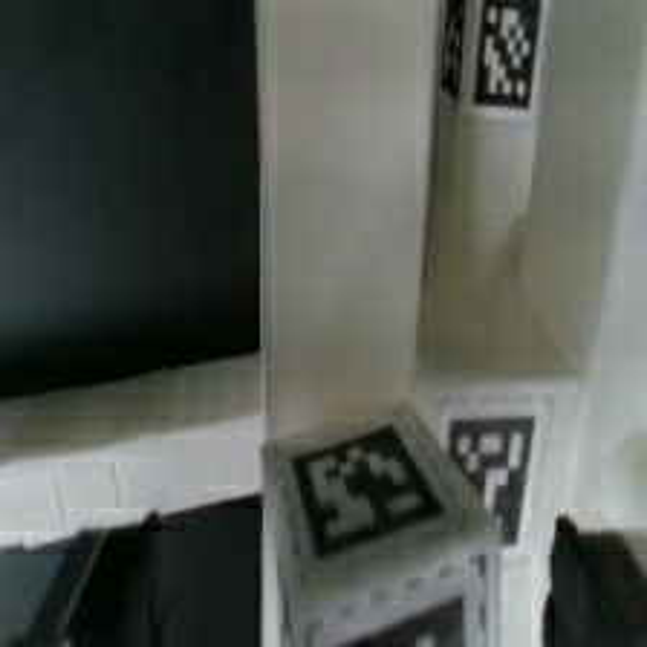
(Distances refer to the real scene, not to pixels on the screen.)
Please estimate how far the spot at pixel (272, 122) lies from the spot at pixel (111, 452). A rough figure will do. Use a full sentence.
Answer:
The 3D distance between the spot at pixel (272, 122) and the spot at pixel (111, 452) comes to 12 centimeters.
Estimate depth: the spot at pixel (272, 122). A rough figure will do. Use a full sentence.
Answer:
As far as I can tell, the spot at pixel (272, 122) is 8 centimeters from the camera.
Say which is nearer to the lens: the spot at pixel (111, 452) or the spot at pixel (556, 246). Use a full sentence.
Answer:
Of the spot at pixel (111, 452) and the spot at pixel (556, 246), the lower depth value goes to the spot at pixel (556, 246).
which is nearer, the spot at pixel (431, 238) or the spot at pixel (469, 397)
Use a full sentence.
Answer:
Between the spot at pixel (431, 238) and the spot at pixel (469, 397), the lens is nearest to the spot at pixel (469, 397).
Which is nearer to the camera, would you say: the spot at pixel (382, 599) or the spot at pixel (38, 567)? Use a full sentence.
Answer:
The nearer to the camera, of the spot at pixel (382, 599) and the spot at pixel (38, 567), is the spot at pixel (382, 599).
